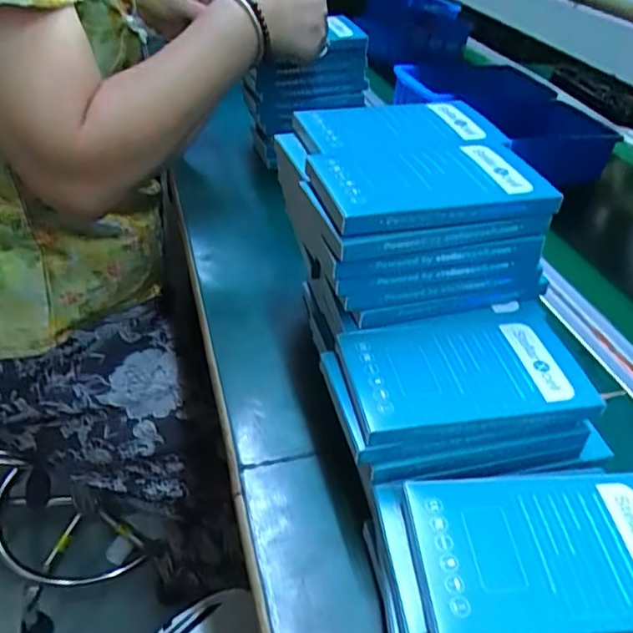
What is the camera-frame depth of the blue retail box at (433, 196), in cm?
35.3
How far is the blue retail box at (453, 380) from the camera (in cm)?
34.1
